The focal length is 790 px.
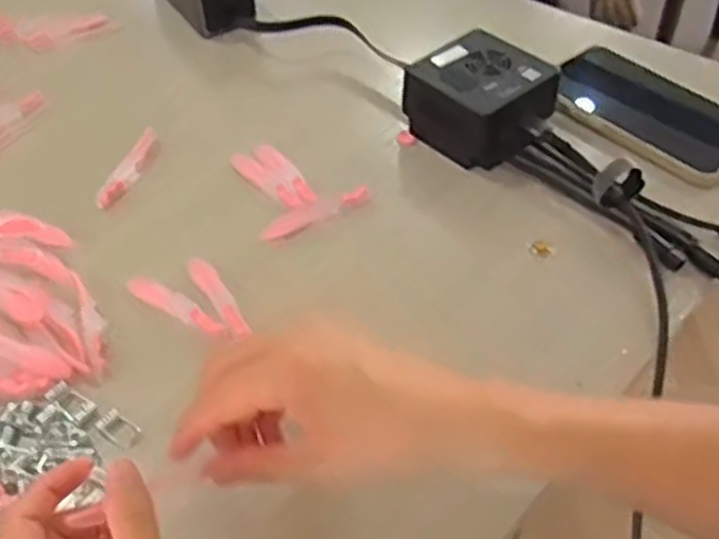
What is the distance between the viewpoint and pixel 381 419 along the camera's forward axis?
312mm

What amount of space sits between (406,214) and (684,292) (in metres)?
0.170

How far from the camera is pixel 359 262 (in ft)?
1.742

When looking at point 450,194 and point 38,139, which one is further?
point 38,139

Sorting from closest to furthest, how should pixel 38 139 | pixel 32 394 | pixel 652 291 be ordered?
pixel 32 394
pixel 652 291
pixel 38 139

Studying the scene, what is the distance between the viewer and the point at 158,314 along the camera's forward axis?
460mm

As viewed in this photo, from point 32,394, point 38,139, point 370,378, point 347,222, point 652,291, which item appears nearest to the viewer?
point 370,378

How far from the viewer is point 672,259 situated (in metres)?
0.472

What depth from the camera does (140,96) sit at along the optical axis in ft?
2.042

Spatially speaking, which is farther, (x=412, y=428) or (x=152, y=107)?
(x=152, y=107)

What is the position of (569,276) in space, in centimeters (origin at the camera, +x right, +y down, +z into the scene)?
(12.4, 0.5, 48.2)

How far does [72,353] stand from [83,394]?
2.4 cm

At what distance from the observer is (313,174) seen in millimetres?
535

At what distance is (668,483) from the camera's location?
0.335m

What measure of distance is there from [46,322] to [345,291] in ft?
0.648

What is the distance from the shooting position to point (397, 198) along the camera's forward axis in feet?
1.710

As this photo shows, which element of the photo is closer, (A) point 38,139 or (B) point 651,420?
(B) point 651,420

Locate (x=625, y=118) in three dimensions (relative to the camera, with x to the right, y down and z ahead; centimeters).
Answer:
(19.0, -10.8, 59.5)

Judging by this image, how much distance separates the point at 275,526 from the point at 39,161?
13.89 inches

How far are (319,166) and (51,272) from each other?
0.189 m

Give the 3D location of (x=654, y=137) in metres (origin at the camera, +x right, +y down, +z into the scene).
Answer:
(0.207, -0.092, 0.583)

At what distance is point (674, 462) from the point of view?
33.1cm

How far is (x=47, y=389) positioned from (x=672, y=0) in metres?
1.511
